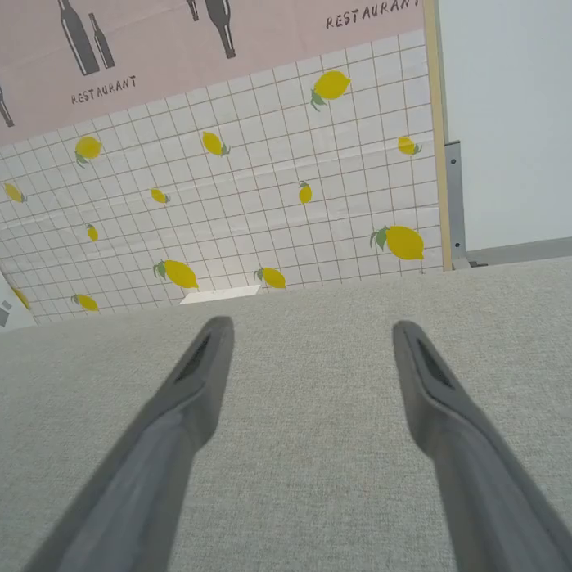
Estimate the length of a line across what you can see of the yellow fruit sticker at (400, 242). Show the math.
Physical size ≈ 11.6 cm
Opposite edges: (371, 242), (423, 242)
Apparent size = 423 - 371 = 52 px
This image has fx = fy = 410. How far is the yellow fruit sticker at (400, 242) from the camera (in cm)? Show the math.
Distance from the camera = focal length · physical size / apparent size = 410 · 11.6 / 52 = 91.5 cm
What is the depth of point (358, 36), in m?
0.75
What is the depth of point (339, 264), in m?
0.98
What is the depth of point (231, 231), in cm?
99.0
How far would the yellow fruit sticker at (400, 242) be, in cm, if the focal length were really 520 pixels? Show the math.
Distance from the camera = focal length · physical size / apparent size = 520 · 11.6 / 52 = 116.0 cm
